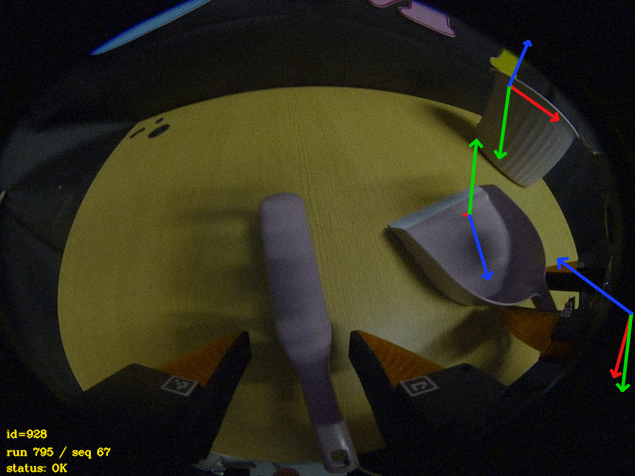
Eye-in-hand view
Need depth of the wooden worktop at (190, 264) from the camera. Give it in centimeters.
16.5
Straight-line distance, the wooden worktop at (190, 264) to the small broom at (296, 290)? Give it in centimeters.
11.2
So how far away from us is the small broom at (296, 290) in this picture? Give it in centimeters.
12.0
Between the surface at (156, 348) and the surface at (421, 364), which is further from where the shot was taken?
surface at (156, 348)
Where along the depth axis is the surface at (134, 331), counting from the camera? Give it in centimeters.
13.1
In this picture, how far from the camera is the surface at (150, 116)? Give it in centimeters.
29.0
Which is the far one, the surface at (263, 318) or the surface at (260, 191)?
surface at (260, 191)
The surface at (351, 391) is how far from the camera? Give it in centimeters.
12.6
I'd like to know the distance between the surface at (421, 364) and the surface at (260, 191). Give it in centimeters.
20.5
